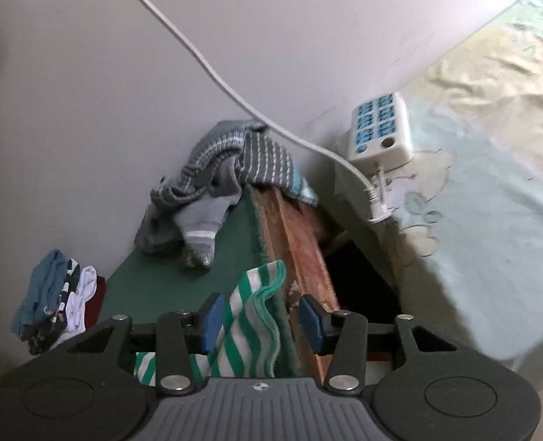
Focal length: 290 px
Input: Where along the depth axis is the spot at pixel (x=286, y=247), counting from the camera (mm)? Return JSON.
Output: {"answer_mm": 273}
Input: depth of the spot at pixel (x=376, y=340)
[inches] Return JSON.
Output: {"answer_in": 3.1}
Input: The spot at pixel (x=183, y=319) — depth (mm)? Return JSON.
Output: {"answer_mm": 90}
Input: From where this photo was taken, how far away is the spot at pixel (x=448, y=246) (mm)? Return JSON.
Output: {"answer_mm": 274}
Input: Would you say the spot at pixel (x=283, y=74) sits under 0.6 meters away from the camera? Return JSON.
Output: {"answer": true}
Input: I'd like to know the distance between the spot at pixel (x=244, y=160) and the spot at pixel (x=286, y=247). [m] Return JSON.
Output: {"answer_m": 0.159}
